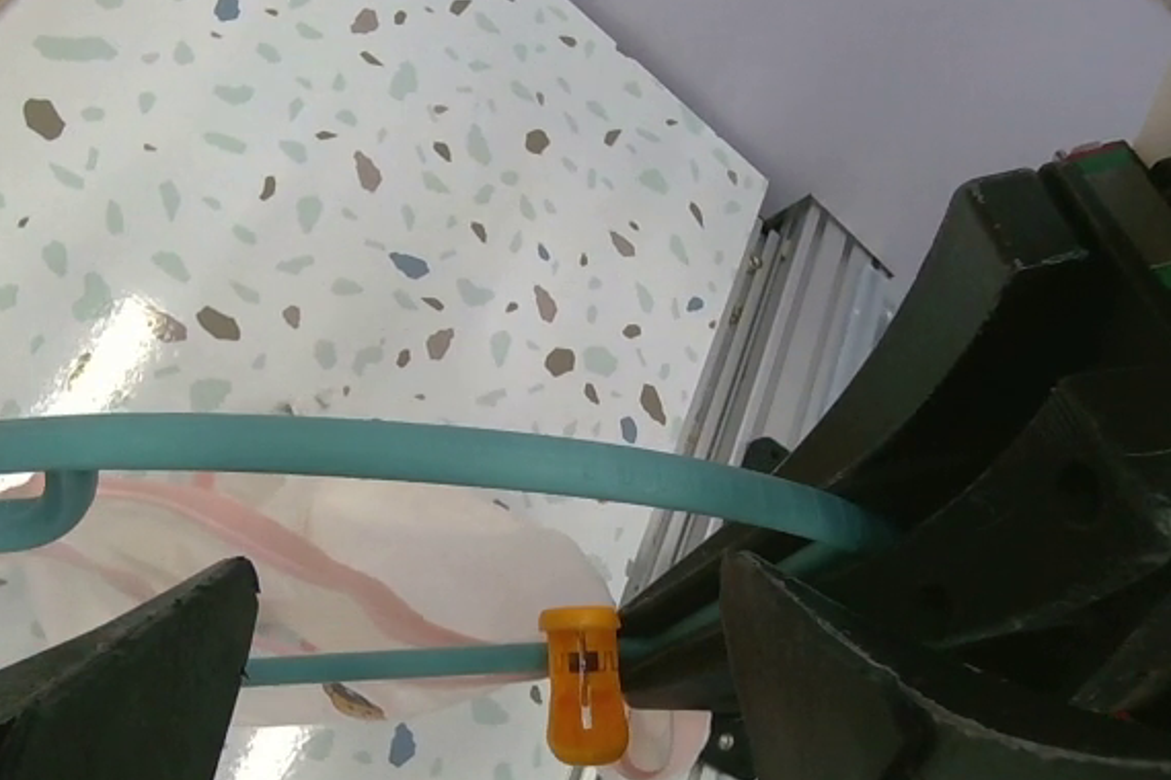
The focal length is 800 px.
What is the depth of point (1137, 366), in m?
0.10
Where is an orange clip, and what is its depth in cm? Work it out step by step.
Location: (588, 711)
Endpoints: (580, 609), (589, 764)
Span in pixels = √((589 - 580)² + (764 - 609)²) = 155 px
Actual span ≈ 3.1 cm
Distance from the camera = focal length × actual span / span in pixels = 800 × 3.1 / 155 = 16.0 cm
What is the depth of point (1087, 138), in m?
0.47
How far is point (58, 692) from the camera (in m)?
0.09
